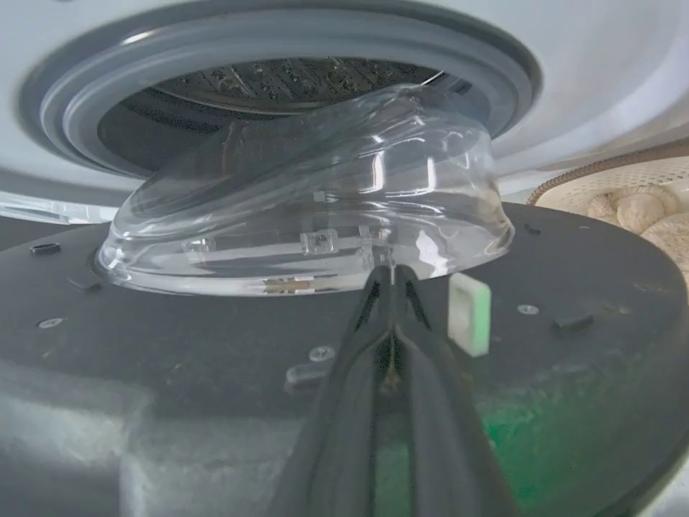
Q: What distance is the point at [463, 26] from the camera at? A rough figure will do. Tell me briefly.
A: Roughly 5 inches from the viewpoint.
Q: Quick one: depth of the point at [608, 84]? A rough figure will do. Tell me briefly.
A: I'd estimate 7 inches.
Q: Compute the depth of the point at [687, 262] in camera coordinates. A rough figure will do. Tell me briefly.
A: It's about 13 inches away.
Q: Seen from the camera, which is farther off, the point at [538, 190] or the point at [655, 183]? Tell me briefly.
A: That's the point at [538, 190].
